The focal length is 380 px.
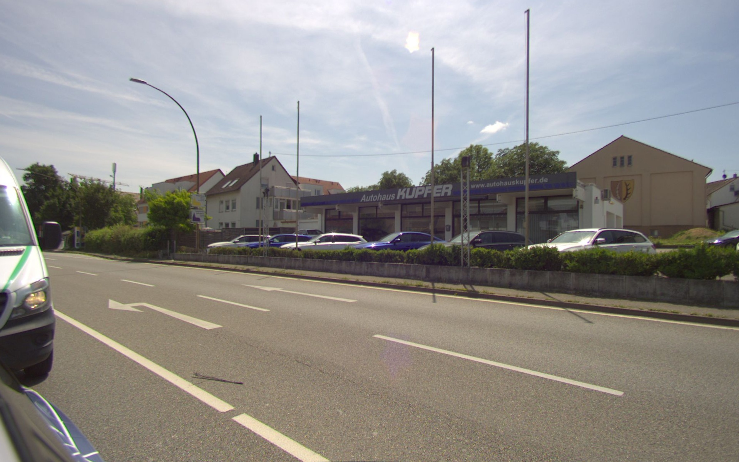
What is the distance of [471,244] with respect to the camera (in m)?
10.6

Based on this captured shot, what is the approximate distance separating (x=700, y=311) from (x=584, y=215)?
1443 centimetres

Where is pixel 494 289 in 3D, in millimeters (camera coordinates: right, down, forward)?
(3203, 1422, 9436)

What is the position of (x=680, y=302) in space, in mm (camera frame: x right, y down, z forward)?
(6089, 1358, 7384)

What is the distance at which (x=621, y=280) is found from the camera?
8030 millimetres

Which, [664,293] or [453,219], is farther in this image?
[453,219]

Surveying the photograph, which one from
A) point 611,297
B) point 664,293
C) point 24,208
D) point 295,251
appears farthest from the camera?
point 295,251

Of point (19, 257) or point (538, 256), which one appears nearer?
point (19, 257)

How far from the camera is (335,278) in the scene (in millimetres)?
12584

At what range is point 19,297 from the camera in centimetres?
353

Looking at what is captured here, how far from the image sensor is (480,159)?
216ft

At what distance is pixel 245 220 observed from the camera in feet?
156

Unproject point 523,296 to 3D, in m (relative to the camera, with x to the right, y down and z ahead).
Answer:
(3.51, 1.43, 8.47)

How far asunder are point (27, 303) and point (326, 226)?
2861 cm

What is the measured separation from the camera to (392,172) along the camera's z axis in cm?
5791

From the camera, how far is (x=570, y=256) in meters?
8.91

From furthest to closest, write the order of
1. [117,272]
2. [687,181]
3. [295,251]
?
[687,181]
[117,272]
[295,251]

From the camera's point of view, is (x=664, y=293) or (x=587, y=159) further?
(x=587, y=159)

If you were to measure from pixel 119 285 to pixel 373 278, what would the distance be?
323 inches

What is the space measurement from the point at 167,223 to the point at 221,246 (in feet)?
13.3

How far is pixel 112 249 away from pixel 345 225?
68.1ft

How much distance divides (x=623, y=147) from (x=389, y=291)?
160 ft

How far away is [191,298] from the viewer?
30.5ft
